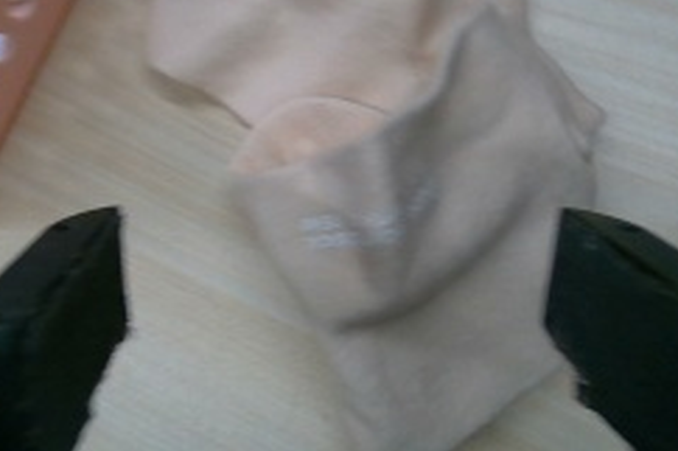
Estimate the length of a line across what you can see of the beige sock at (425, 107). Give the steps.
True span ~ 9.2 cm
Opposite edges: (241, 203), (539, 49)
Apparent span = sqrt((539 - 241)**2 + (203 - 49)**2) = 335 px
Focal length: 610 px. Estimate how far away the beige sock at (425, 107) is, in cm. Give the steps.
Depth = focal length * true span / apparent span = 610 * 9.2 / 335 = 16.8 cm
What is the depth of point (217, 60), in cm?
18.9
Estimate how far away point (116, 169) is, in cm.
19.0
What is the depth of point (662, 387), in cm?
6.9
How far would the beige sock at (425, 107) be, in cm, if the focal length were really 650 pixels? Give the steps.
Depth = focal length * true span / apparent span = 650 * 9.2 / 335 = 17.9 cm
